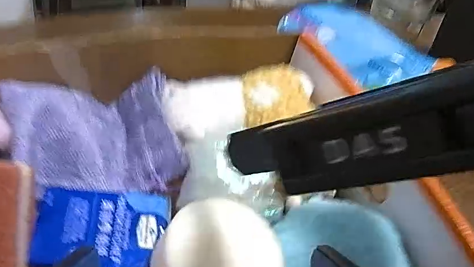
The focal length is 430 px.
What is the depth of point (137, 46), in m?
0.290
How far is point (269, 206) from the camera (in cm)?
23.1
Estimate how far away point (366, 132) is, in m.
0.101
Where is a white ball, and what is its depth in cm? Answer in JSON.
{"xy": [216, 260], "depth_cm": 17.1}
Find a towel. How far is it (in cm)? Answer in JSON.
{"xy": [76, 141], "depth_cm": 25.2}
